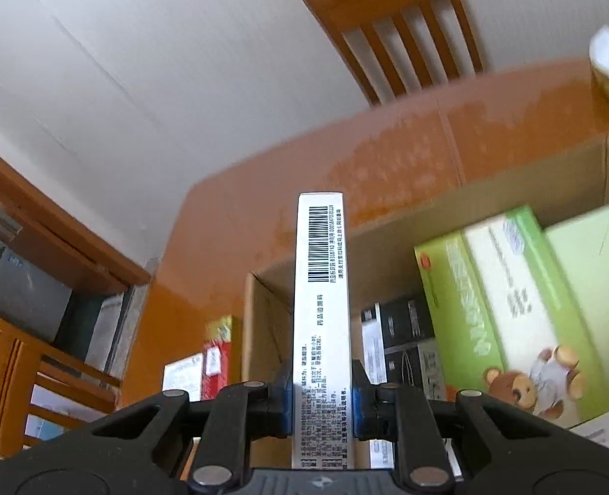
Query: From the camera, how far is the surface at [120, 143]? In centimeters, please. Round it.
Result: Around 135 centimeters.
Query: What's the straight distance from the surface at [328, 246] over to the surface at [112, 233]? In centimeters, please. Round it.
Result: 207 centimeters or so.
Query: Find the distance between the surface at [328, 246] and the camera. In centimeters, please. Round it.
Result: It's about 13 centimeters away.
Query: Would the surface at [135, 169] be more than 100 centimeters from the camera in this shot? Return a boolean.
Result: True
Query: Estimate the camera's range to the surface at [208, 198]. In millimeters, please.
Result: About 629 millimeters from the camera.
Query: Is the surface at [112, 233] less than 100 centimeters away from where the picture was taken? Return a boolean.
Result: False
